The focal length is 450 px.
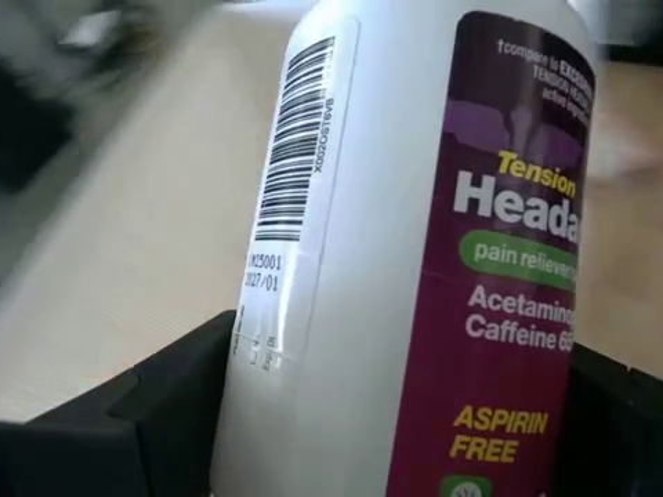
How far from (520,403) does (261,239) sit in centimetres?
5.3

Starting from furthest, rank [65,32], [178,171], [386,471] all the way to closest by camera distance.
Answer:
[65,32]
[178,171]
[386,471]

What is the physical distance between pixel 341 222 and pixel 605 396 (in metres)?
0.049

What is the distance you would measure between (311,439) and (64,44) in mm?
2485

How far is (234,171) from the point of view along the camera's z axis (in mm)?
428

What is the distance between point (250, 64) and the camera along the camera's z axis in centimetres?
43.0

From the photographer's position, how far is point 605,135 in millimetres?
486

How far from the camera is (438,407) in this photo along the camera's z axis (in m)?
0.067

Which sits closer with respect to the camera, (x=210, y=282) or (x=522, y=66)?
(x=522, y=66)

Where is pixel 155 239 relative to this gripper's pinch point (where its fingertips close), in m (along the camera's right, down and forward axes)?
(-0.159, -0.028, 0.270)

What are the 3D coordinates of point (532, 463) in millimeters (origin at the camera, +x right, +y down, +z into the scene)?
(32, 34, 71)

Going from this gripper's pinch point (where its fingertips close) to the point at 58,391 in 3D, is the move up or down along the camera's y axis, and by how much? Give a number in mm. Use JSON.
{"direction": "down", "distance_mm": 85}

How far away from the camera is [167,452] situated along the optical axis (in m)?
0.068

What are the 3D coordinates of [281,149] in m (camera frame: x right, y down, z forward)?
(-0.010, -0.020, 0.089)

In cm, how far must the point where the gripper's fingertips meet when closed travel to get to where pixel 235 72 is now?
38.6

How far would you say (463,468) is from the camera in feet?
0.219

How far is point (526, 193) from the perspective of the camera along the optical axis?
7.4cm

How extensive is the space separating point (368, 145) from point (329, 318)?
0.030 metres

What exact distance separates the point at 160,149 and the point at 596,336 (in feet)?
1.344

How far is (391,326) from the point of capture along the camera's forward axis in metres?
0.069

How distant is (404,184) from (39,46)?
2.493 meters

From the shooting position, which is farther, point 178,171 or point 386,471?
point 178,171

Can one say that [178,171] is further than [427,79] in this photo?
Yes

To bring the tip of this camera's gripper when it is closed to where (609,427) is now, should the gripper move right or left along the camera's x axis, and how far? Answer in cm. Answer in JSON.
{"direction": "right", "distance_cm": 3.4}

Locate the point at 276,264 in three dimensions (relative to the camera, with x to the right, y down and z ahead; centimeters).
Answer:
(-1.0, 0.3, 8.0)

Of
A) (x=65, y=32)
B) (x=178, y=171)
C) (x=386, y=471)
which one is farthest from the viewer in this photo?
(x=65, y=32)

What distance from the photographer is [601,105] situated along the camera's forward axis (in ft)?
1.676
